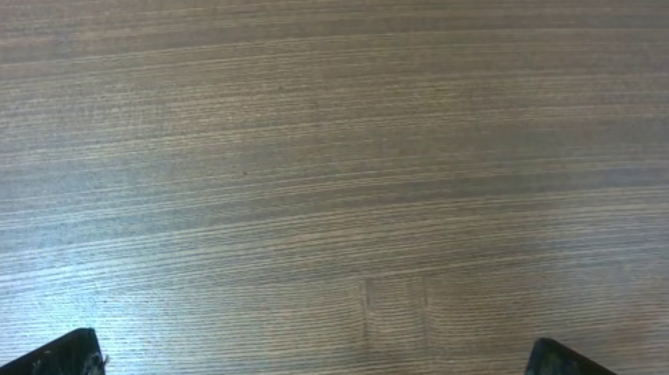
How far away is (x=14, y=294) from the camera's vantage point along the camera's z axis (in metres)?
0.260

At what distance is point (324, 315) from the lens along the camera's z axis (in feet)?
0.882

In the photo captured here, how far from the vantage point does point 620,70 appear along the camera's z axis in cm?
34.8

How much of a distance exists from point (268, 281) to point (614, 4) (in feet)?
1.163

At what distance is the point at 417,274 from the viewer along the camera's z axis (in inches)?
11.08

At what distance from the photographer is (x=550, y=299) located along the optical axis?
0.924 ft

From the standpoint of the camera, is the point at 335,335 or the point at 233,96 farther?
the point at 233,96

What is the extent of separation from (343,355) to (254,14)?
25.7cm

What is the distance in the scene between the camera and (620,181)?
1.032 feet

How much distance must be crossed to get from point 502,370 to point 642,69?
0.846 ft

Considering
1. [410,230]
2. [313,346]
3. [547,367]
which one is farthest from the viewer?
[410,230]

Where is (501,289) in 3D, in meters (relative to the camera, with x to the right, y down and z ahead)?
(0.105, 0.065, 0.282)

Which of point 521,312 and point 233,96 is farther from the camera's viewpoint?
point 233,96

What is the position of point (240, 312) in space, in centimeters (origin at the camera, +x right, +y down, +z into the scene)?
(-5.7, 7.6, 26.6)

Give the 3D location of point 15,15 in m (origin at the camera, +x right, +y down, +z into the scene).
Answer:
(-0.243, -0.131, 0.331)

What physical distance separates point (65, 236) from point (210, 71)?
14.9 cm

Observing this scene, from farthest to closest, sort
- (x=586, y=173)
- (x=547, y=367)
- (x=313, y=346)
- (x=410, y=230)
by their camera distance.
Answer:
(x=586, y=173) > (x=410, y=230) > (x=313, y=346) > (x=547, y=367)

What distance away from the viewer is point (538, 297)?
0.281 meters

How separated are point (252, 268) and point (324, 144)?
9.8 centimetres

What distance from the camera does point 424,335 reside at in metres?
0.268

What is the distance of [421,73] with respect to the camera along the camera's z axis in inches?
13.20

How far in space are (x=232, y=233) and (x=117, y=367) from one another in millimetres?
102
